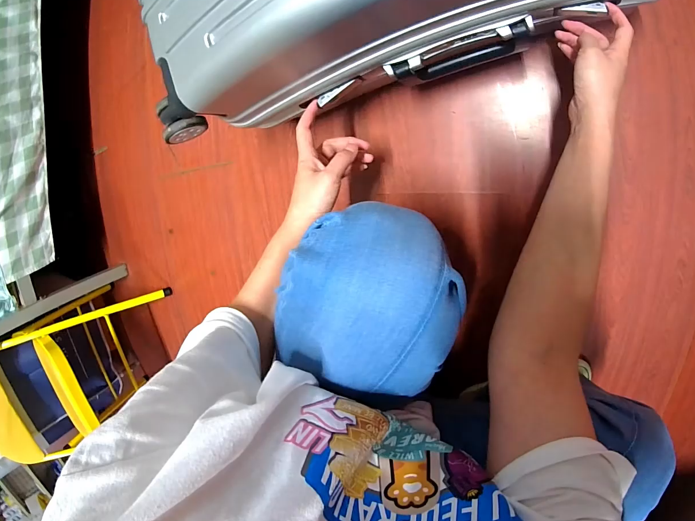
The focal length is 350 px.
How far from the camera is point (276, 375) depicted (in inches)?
9.05

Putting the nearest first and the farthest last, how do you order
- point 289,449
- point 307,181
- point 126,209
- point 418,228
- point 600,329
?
point 289,449
point 418,228
point 307,181
point 600,329
point 126,209

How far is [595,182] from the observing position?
24.3 cm

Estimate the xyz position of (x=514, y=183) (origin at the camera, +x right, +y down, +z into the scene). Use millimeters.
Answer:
(247, -114, 474)

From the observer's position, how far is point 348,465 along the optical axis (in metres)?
0.205

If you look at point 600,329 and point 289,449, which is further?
point 600,329

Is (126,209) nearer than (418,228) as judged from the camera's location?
No

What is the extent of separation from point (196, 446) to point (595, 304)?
569 millimetres

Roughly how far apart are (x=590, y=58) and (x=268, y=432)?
1.342 feet

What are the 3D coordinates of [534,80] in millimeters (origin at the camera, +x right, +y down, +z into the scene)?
(271, -259, 410)

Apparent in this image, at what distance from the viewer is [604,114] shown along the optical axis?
0.762 feet

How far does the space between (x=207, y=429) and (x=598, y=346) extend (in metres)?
0.589

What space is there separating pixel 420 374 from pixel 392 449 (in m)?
0.070

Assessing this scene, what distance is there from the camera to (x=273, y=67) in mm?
371

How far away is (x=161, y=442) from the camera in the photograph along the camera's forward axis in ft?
0.563

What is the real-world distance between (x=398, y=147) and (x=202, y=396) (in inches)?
17.71

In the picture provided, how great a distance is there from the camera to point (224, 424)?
169mm

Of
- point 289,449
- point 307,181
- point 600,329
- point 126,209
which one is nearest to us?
point 289,449

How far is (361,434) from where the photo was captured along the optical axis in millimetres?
233

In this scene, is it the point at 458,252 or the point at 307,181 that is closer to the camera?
the point at 307,181

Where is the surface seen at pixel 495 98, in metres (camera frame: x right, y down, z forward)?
(0.216, -0.235, 0.443)

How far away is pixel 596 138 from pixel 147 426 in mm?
405

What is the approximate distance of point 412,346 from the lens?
0.815 feet
